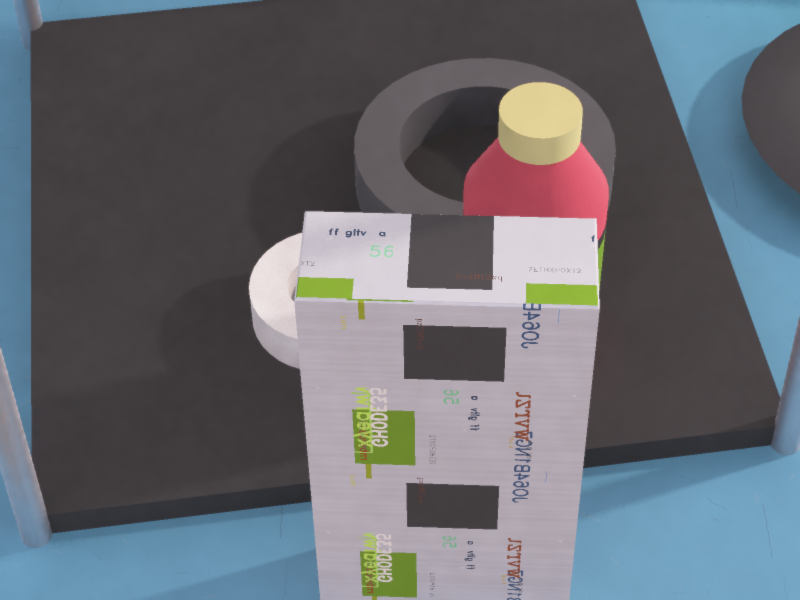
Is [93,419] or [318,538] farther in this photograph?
[93,419]

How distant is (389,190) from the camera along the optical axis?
0.766 meters

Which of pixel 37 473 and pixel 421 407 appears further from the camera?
pixel 37 473

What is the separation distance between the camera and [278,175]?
808mm

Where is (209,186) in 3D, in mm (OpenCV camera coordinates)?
(-86, -51, 803)

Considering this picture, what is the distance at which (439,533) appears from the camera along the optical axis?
24.14 inches

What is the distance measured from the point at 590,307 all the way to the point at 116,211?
329 millimetres

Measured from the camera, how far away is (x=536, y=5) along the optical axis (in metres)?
0.886

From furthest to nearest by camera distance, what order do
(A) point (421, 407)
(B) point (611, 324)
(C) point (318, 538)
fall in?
(B) point (611, 324) → (C) point (318, 538) → (A) point (421, 407)

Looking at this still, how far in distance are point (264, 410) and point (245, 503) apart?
4.1 cm

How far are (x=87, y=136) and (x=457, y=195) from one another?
0.176 metres

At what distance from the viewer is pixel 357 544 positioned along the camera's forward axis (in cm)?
62.1

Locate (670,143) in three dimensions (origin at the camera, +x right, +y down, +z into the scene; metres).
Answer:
(0.124, -0.072, 0.818)

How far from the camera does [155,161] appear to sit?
81.5 centimetres

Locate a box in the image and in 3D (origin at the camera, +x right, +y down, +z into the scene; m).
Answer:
(446, 401), at (0.015, 0.032, 0.559)

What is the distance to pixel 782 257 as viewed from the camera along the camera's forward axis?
2.579ft

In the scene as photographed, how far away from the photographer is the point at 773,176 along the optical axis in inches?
32.30

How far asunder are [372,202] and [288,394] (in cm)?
10.0
